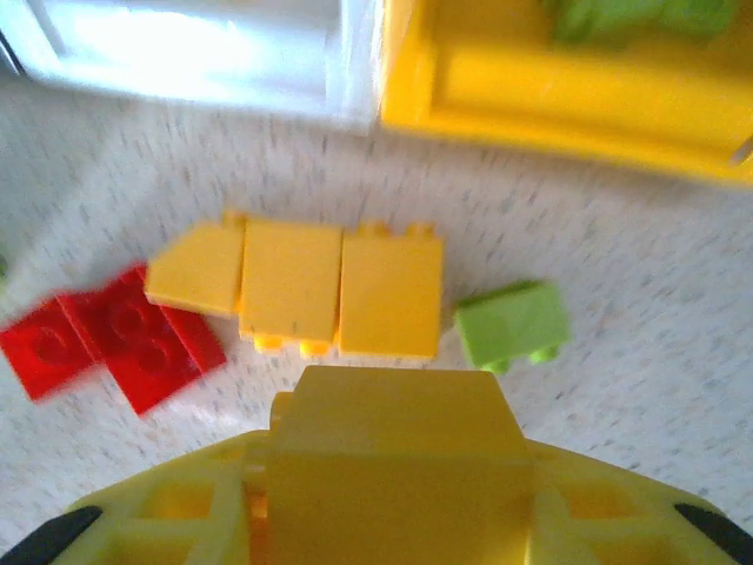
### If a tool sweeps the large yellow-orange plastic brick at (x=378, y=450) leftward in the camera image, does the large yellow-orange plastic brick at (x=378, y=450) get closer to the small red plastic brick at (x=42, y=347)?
Yes.

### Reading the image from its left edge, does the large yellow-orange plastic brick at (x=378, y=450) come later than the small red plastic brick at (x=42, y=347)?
Yes.

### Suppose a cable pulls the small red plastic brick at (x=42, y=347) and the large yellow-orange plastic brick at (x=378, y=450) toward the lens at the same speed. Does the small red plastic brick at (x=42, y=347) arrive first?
No.

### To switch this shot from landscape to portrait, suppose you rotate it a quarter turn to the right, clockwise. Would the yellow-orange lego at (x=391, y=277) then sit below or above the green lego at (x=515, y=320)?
Above.

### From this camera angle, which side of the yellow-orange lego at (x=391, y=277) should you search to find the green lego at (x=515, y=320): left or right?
Right.

